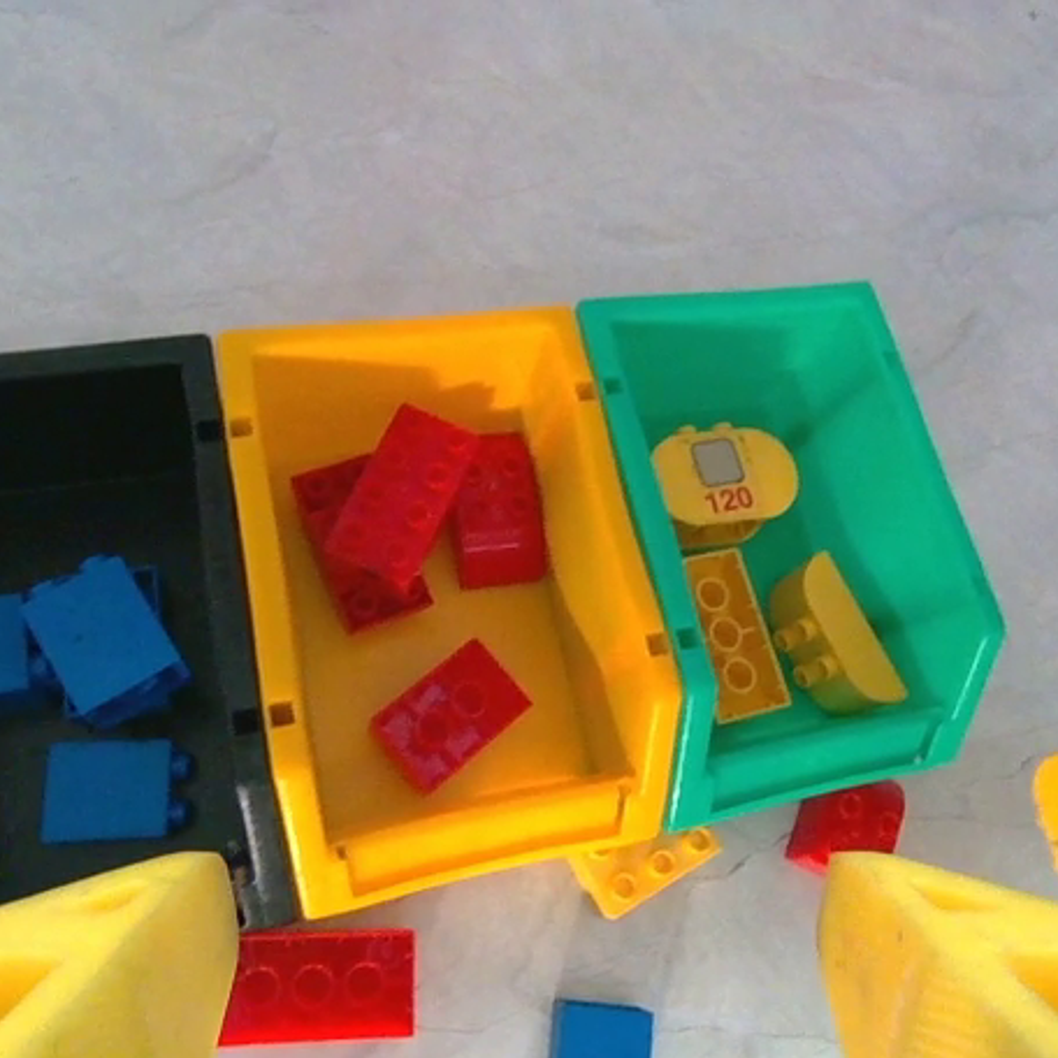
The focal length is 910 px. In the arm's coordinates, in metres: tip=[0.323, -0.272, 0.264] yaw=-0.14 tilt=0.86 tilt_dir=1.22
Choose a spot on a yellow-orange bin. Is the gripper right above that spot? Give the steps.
Yellow-orange bin: at (411, 848)
Spot straight below the gripper: (367, 916)
Gap right in the image ~ 0.010 m
Gap up in the image ~ 0.020 m
Image right, in the arm's axes = (cos(yaw), sin(yaw)) = (cos(-0.14), sin(-0.14)) = (0.990, -0.140)
Image up, in the arm's axes = (-sin(yaw), cos(yaw)) = (0.140, 0.990)
Move = gap right * image right + gap up * image up = 0.010 * (0.990, -0.140) + 0.020 * (0.140, 0.990) = (0.013, 0.018) m
New position = tip + move = (0.323, -0.272) + (0.013, 0.018) = (0.336, -0.254) m
Distance to move = sqrt(0.013**2 + 0.018**2) = 0.022 m
Lined up (within 0.02 m)? 0.022 >= 0.02, so no
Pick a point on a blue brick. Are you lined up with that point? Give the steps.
Blue brick: at (119, 667)
Spot straight below the gripper: (367, 916)
Gap right in the image ~ -0.079 m
Gap up in the image ~ 0.068 m
Image right, in the arm's axes = (cos(yaw), sin(yaw)) = (cos(-0.14), sin(-0.14)) = (0.990, -0.140)
Image up, in the arm's axes = (-sin(yaw), cos(yaw)) = (0.140, 0.990)
Move = gap right * image right + gap up * image up = -0.079 * (0.990, -0.140) + 0.068 * (0.140, 0.990) = (-0.069, 0.078) m
New position = tip + move = (0.323, -0.272) + (-0.069, 0.078) = (0.254, -0.194) m
Distance to move = sqrt((-0.069)**2 + 0.078**2) = 0.104 m
Lined up (within 0.02 m)? 0.104 >= 0.02, so no
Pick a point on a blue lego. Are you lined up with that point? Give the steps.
Blue lego: at (597, 1042)
Spot straight below the gripper: (367, 916)
Gap right in the image ~ 0.077 m
Gap up in the image ~ -0.040 m
Image right, in the arm's axes = (cos(yaw), sin(yaw)) = (cos(-0.14), sin(-0.14)) = (0.990, -0.140)
Image up, in the arm's axes = (-sin(yaw), cos(yaw)) = (0.140, 0.990)
Move = gap right * image right + gap up * image up = 0.077 * (0.990, -0.140) + (-0.040) * (0.140, 0.990) = (0.071, -0.050) m
New position = tip + move = (0.323, -0.272) + (0.071, -0.050) = (0.394, -0.322) m
Distance to move = sqrt(0.071**2 + (-0.050)**2) = 0.087 m
Lined up (within 0.02 m)? 0.087 >= 0.02, so no
